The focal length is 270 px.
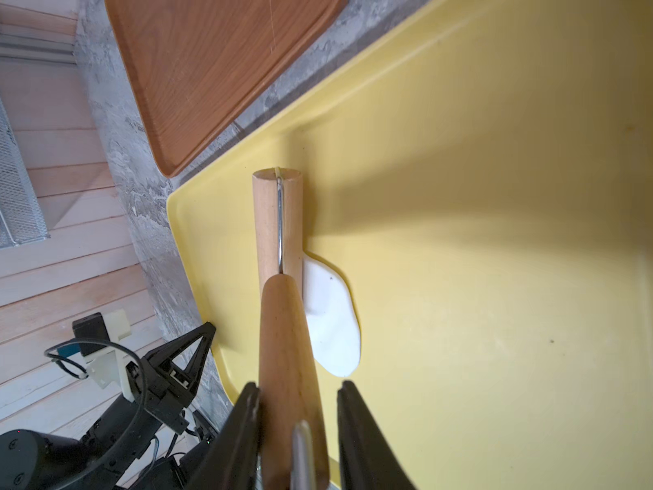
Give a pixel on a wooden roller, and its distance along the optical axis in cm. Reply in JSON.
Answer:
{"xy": [271, 224], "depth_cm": 15.4}

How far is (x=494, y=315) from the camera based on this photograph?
0.13m

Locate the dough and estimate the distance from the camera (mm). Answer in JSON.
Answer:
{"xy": [331, 321], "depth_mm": 197}

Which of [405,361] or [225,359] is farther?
[225,359]

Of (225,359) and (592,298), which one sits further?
(225,359)

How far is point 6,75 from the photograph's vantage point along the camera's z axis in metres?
0.47

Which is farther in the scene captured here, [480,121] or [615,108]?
[480,121]

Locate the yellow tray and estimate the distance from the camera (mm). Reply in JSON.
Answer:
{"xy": [498, 255], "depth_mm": 119}

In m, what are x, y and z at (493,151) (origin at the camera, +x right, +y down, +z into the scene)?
(0.063, -0.033, 0.110)

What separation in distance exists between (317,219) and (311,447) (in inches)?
5.09

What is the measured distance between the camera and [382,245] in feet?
0.51

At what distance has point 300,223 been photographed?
16.7cm

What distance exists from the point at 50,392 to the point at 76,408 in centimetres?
6.9

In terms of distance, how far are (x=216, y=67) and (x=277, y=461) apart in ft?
0.77

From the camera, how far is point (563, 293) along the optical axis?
11.0cm

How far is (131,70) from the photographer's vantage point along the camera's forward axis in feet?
0.98

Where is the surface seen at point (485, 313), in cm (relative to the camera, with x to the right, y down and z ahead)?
(7.0, 2.8, 12.9)

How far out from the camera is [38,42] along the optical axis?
49.1cm

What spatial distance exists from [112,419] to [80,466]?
0.127ft

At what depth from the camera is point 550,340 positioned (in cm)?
11.7
